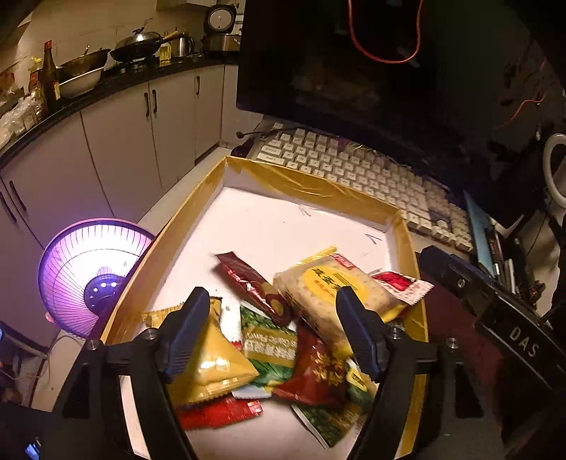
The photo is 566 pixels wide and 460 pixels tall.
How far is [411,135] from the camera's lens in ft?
0.95

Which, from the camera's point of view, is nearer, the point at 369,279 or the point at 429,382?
the point at 429,382

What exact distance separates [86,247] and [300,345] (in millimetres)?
496

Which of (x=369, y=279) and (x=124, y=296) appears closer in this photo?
(x=124, y=296)

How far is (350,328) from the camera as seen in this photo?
9.0 centimetres

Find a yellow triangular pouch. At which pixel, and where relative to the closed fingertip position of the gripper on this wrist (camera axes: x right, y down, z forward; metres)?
[216,361], offset (-0.031, 0.037, -0.028)

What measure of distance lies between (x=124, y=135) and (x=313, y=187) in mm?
945

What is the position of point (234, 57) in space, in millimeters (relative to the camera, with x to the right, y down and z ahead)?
(-272, -1244, 1166)

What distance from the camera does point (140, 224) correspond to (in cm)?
106.4

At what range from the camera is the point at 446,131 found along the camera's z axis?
25.2cm

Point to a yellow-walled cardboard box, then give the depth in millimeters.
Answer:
(318, 180), 246 millimeters

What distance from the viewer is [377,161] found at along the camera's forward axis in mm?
318

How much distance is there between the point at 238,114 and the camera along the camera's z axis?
57.00 inches

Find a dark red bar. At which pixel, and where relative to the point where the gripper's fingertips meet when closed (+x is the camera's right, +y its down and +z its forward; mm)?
(251,283), offset (-17, 6, 38)

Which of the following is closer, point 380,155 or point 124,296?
point 124,296

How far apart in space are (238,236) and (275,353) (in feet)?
0.41

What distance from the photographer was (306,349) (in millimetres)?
133

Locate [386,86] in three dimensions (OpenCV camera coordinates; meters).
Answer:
(0.174, -0.222, 0.244)

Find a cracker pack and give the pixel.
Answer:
[333, 290]

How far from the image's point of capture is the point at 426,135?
0.28 meters
